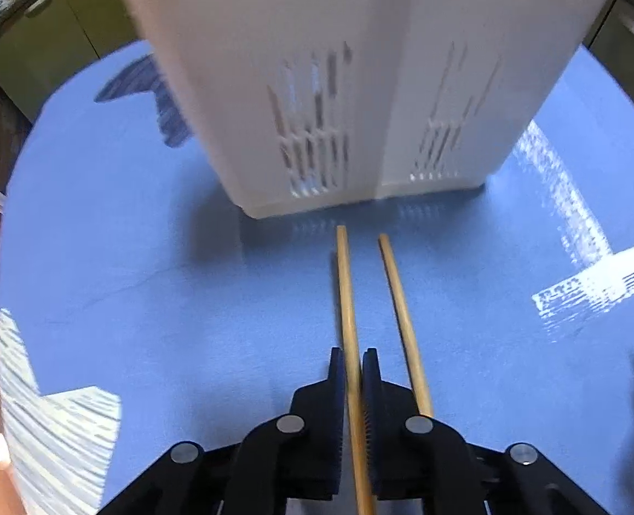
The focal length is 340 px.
Query: How far does the camera sit from pixel 309,241? Measure in millimetres.
Result: ~160 millimeters
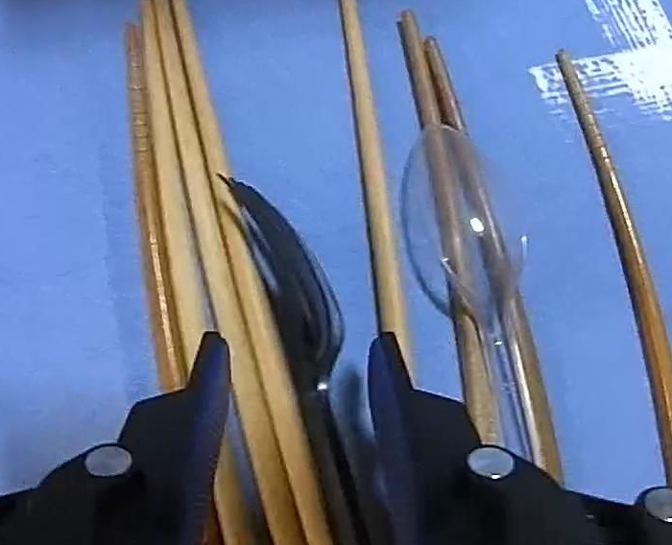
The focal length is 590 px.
Query: How far does the camera sit from pixel 423,485? Measure in millimetres.
Result: ~81 millimeters
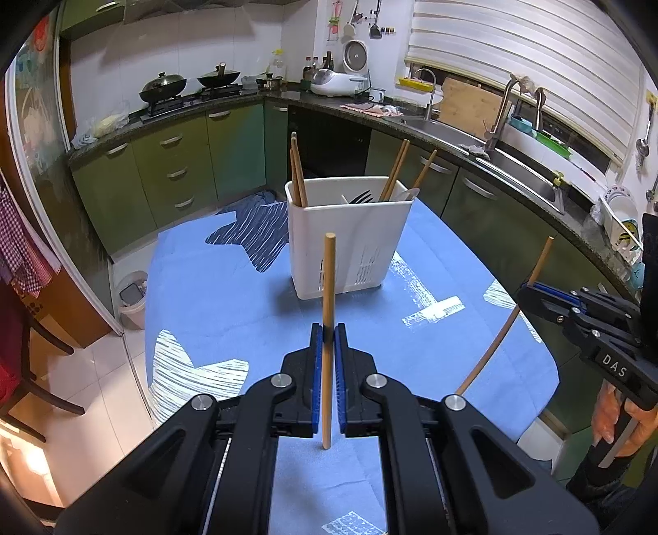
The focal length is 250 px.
Query: How far does the camera sit from pixel 300,76? Measure in millimetres.
Result: ~1536 millimeters
